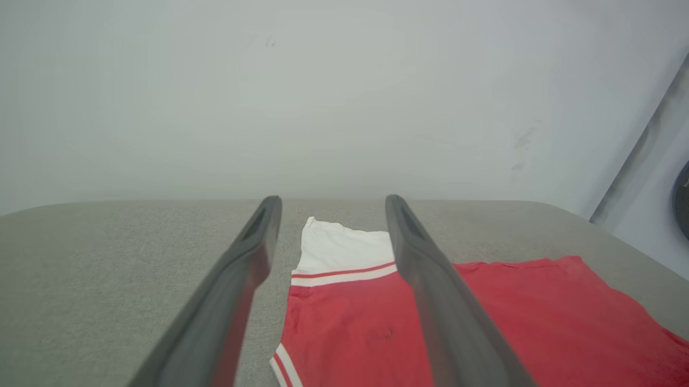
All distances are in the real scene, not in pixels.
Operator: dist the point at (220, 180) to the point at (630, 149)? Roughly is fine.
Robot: 1347mm
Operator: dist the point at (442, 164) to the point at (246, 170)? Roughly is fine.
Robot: 520mm
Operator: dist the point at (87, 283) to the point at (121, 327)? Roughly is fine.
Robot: 79mm
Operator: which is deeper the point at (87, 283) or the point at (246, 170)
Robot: the point at (246, 170)
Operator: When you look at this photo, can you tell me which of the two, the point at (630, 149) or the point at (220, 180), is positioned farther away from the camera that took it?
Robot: the point at (630, 149)
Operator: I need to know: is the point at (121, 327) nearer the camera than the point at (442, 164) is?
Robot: yes
